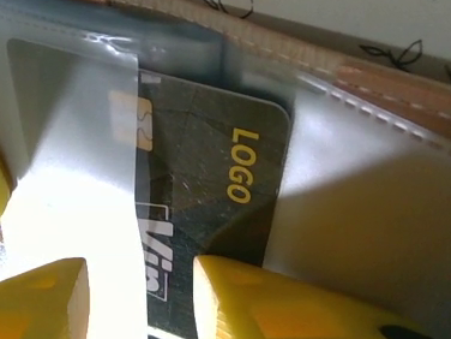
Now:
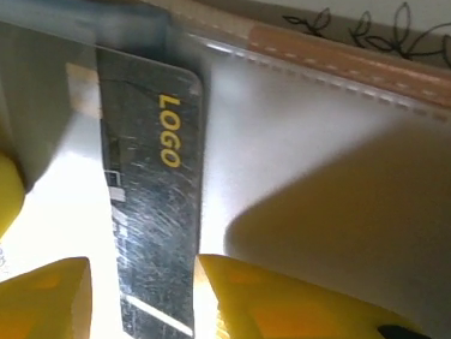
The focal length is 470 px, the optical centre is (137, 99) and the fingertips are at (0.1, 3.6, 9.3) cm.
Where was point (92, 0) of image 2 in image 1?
[128, 15]
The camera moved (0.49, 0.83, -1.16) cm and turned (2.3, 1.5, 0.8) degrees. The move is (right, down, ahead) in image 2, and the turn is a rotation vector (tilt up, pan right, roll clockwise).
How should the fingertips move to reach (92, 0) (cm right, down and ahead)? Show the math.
Same point in image 1: (128, 15)
Lens distortion: small
With the camera's turn undone = (128, 15) rotated by (-2.3, -1.5, -0.8) degrees = (115, 34)
Shift in y = 34 − 0 = 34 px
Pixels from centre = 34 − 99 = -65 px
Depth = (focal length × move down − pixels from centre × move ahead) ÷ shift = (470 × 0.83 − (-65) × (-1.16)) ÷ 34 = (390.1 − 75.4) ÷ 34 = 314.7 ÷ 34 = 9.3 cm
Right of the camera = (x − centre x) × depth ÷ focal length = (92 − 137) × 9.3 ÷ 470 = -0.9 cm
Down from the camera = (y − centre y) × depth ÷ focal length = (0 − 99) × 9.3 ÷ 470 = -2.0 cm
Offset = (right, down, depth) − fingertips = (-0.9, -2.0, 9.3) − (0.1, 3.6, 9.3) = (-1.0, -5.6, 0.0) cm
Would the fingertips close on that exact spot? no
